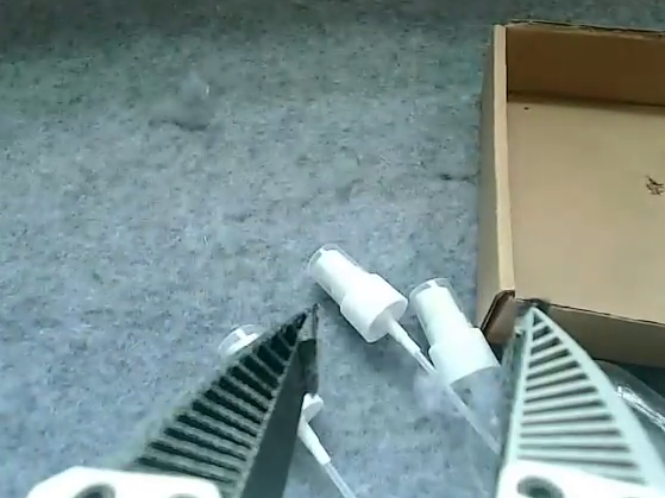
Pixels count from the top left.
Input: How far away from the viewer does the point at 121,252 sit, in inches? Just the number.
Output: 9.7
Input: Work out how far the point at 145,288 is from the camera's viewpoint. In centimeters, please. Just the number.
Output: 23.7
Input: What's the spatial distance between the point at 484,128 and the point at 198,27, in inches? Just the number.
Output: 7.5
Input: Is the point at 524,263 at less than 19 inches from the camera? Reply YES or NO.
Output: YES
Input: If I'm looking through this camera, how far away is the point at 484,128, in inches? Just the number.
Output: 10.0
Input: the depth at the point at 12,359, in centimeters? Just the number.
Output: 22.1
